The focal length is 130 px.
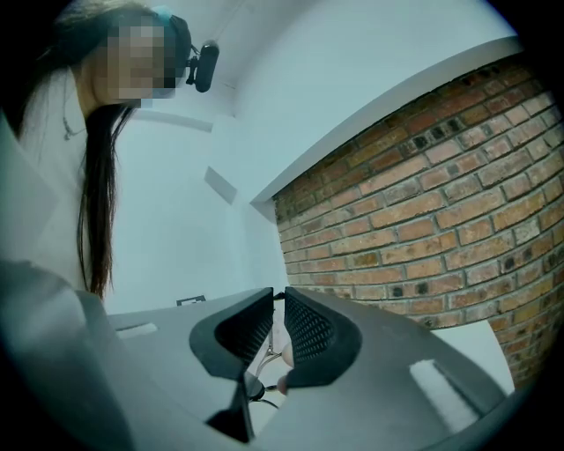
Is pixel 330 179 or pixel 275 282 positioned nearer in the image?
pixel 330 179

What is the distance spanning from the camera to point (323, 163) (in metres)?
0.528

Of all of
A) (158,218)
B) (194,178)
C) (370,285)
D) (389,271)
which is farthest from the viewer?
(194,178)

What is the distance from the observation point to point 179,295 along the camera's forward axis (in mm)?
441

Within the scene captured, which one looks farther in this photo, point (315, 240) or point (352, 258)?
point (315, 240)

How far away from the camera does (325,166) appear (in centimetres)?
52.3

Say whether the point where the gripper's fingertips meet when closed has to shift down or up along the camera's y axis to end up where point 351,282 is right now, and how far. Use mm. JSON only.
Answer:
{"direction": "down", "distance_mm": 158}

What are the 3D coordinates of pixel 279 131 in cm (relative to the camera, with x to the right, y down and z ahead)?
(-1.0, -40.1, 50.3)

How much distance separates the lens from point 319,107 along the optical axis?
35.3 centimetres

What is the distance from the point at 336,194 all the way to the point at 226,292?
2.092ft

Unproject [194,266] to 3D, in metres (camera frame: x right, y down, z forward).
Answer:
(-0.390, 0.186, 0.513)

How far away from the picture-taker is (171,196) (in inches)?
21.13

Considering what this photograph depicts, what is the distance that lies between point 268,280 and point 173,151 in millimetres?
923

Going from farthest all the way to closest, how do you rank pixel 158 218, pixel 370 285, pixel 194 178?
pixel 194 178, pixel 158 218, pixel 370 285

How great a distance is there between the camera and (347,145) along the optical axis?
1.450ft

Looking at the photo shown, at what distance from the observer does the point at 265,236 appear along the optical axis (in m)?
0.722

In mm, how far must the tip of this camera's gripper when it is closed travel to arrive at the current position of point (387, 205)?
430

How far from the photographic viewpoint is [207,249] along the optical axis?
1.847 feet

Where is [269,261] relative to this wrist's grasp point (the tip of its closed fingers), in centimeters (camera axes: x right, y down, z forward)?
(-6.1, 14.2, 58.2)

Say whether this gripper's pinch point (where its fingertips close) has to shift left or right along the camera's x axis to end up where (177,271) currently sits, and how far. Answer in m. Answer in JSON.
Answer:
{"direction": "left", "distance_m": 0.444}

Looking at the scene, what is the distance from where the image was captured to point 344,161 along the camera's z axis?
45.8 centimetres

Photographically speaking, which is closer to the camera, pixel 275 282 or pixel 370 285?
pixel 370 285

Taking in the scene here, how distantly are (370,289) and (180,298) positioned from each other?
29.16 inches

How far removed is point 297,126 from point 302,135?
0.056 meters

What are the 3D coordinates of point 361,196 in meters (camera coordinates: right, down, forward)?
(0.276, -0.096, 0.414)

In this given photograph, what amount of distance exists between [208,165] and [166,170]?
240mm

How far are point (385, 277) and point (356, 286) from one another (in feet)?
0.359
